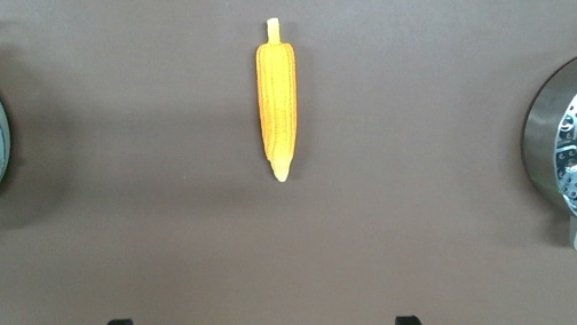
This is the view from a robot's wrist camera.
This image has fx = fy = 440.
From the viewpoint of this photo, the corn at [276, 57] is 0.541 m away.
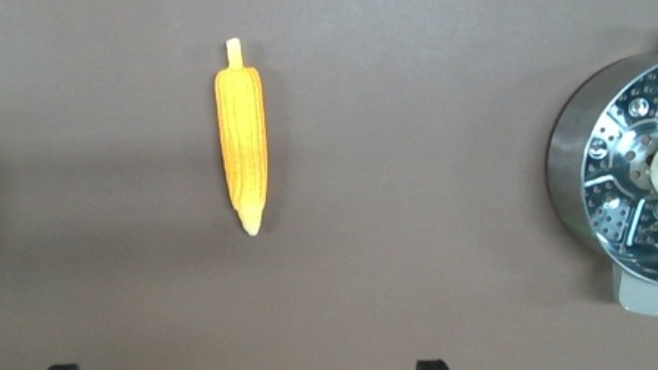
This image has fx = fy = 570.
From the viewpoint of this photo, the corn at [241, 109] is 0.580 m away.
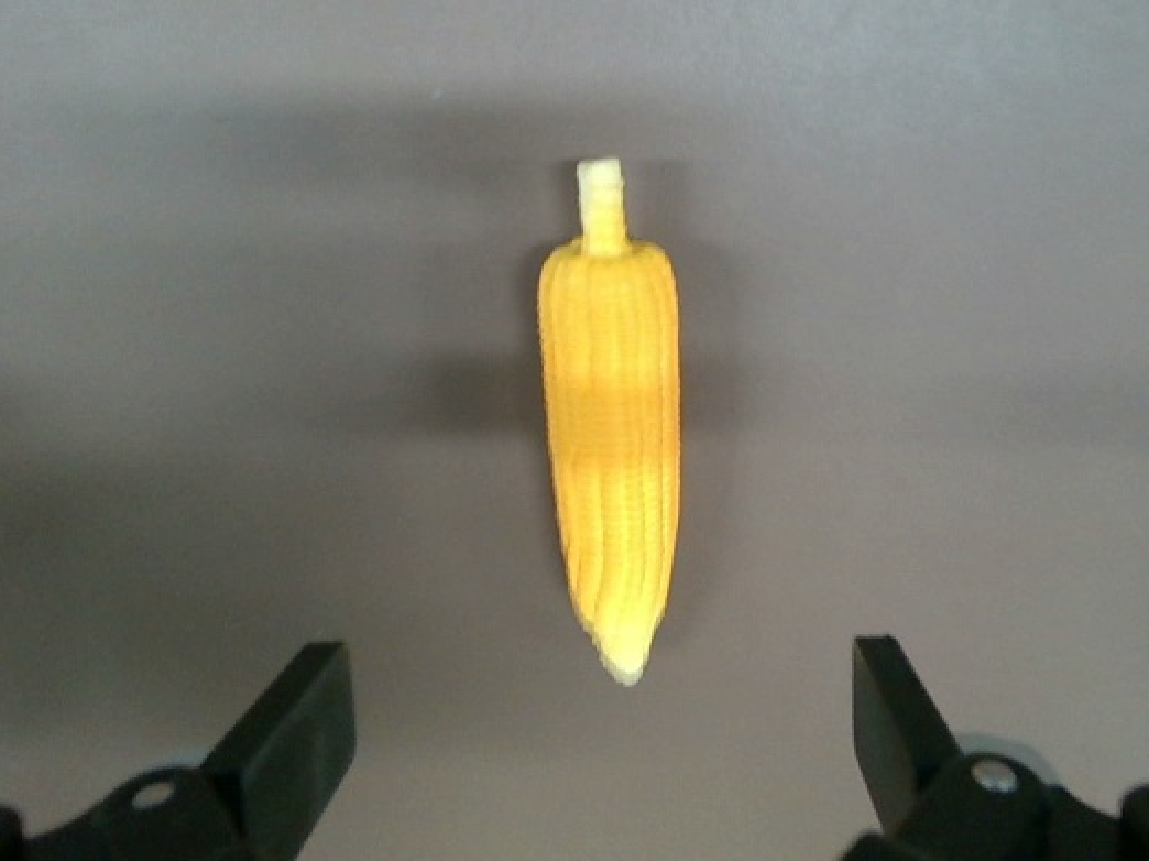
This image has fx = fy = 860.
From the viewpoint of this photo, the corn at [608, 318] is 0.286 m away.
